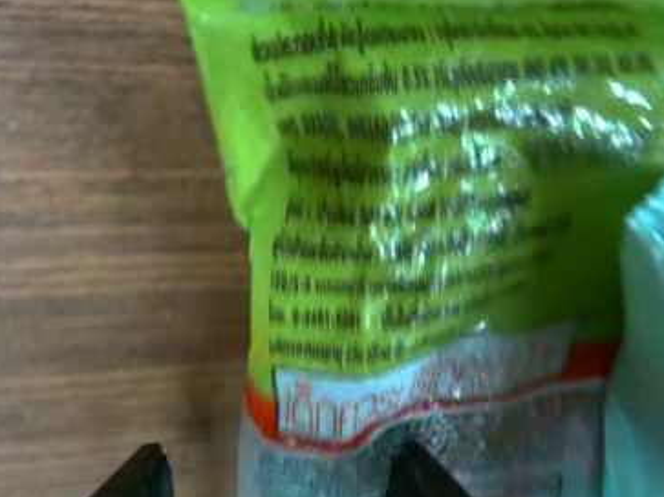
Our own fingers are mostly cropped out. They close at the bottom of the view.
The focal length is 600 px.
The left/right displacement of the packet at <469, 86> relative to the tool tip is 23 mm to the right.
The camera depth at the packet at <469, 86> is 71 mm.
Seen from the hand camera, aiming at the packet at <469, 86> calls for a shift up.
